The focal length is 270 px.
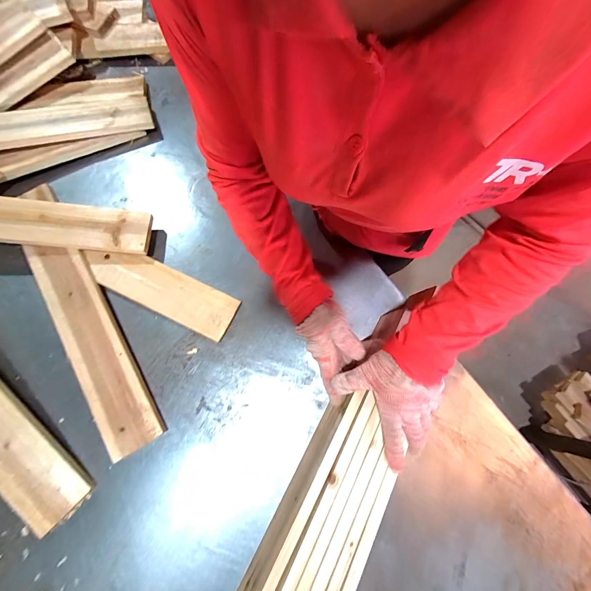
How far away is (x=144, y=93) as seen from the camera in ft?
1.97

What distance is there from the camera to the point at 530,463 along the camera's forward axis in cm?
42.3

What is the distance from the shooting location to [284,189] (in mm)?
268

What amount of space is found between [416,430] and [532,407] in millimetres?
1186

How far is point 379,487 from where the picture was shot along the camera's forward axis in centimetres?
34.5

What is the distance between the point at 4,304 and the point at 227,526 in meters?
0.52

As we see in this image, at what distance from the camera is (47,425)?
0.42 metres

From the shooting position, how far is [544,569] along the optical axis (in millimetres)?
389

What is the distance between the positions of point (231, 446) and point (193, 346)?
0.558 ft

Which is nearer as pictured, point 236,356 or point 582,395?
point 236,356

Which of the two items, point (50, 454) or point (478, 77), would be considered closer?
point (478, 77)

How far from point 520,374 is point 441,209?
4.634ft

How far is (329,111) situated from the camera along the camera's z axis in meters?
0.20

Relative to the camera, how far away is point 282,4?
5.80 inches

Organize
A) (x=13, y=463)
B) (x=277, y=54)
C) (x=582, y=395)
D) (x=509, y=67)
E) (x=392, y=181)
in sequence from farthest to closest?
(x=582, y=395)
(x=13, y=463)
(x=392, y=181)
(x=277, y=54)
(x=509, y=67)

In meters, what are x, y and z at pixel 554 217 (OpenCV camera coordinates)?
(0.226, -0.068, 0.240)

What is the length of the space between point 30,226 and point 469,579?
0.86 m

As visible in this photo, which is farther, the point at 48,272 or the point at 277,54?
the point at 48,272

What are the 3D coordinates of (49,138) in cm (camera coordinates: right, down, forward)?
(-49.1, -31.4, 54.8)

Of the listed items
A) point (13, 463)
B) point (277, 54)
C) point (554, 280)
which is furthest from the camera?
point (13, 463)

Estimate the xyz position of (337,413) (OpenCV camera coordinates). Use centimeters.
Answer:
(5.9, 16.7, 38.8)

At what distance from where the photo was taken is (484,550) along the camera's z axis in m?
0.39

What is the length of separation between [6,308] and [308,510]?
59.0cm
